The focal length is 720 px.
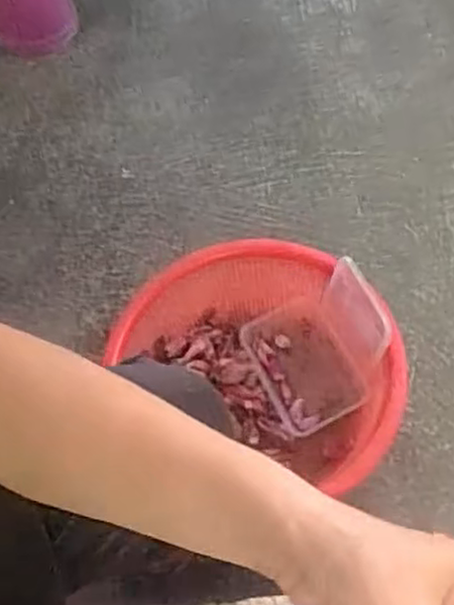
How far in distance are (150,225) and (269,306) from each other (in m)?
0.278

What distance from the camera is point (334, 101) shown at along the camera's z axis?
3.925 feet

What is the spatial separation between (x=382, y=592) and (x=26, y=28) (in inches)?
52.08

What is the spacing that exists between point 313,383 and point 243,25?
2.443 feet

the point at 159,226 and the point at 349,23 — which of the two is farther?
the point at 349,23

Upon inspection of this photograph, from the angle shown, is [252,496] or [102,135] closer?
[252,496]

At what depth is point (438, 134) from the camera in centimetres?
115.2

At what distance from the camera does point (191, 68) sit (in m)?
1.307

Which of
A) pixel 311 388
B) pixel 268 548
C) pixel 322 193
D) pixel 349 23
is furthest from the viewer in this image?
pixel 349 23

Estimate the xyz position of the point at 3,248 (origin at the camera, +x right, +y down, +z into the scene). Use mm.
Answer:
(-344, -86, 1128)

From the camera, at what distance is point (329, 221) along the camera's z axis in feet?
3.540

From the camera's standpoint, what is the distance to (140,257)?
3.543 ft

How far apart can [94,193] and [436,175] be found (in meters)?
0.543

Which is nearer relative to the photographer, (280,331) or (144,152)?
(280,331)

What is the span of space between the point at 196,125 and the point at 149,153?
0.311 feet

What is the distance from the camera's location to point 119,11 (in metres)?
1.429

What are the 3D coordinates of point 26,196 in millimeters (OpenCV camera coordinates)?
(-324, -174, 1173)

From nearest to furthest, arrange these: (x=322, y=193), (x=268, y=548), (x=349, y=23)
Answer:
(x=268, y=548) < (x=322, y=193) < (x=349, y=23)

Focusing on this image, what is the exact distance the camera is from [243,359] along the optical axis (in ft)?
3.059

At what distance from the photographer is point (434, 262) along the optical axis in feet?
3.377

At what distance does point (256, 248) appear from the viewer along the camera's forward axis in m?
0.903

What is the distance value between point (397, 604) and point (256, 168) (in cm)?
89.1

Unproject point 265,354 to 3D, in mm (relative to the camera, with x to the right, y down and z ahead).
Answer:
(51, 67, 940)
